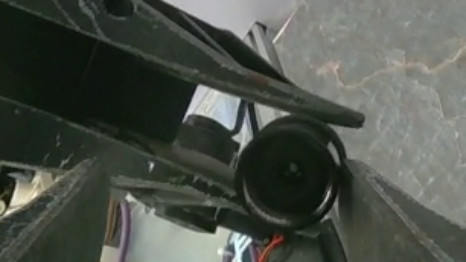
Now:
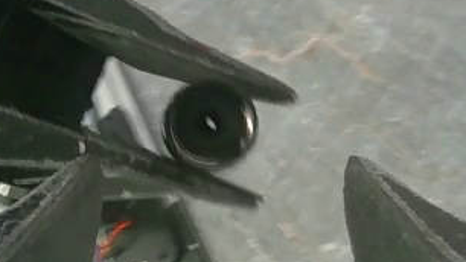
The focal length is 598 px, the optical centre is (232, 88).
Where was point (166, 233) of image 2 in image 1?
[316, 250]
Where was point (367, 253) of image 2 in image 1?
on the gripper
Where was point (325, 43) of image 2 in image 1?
out of view
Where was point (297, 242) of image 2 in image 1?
out of view
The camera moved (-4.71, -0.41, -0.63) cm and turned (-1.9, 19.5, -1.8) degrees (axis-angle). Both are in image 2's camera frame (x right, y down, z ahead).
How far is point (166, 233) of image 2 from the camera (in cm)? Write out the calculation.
Match in image 1: (316, 250)
Lens distortion: small
Corrected for the turn = (316, 250) rotated by (1.9, -19.5, 1.8) degrees = (106, 230)
Parallax in x = 106 - 166 = -60 px
Pixels from centre = 106 - 232 = -126 px
Depth = (focal length * move right - pixels from centre * move ahead) / parallax = (598 * (-4.71) - (-126) * (-0.63)) / (-60) = (-2816.58 - 79.38) / (-60) = -2895.96 / (-60) = 48.3 cm
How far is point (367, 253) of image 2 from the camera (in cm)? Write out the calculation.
Match in image 1: it moves with the camera, so can't triangulate
Estimated depth ~ 12.7 cm
